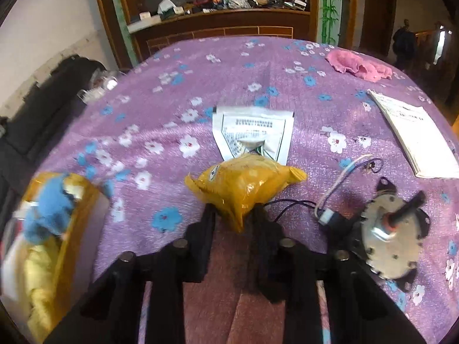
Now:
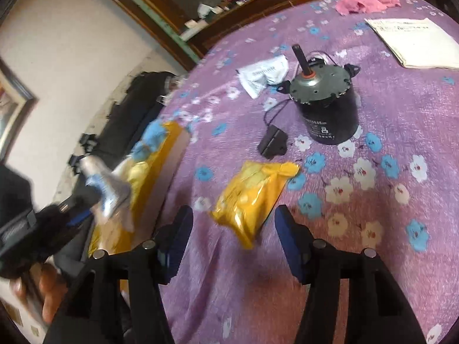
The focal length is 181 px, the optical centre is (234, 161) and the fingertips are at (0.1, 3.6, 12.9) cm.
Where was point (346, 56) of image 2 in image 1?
[369, 147]
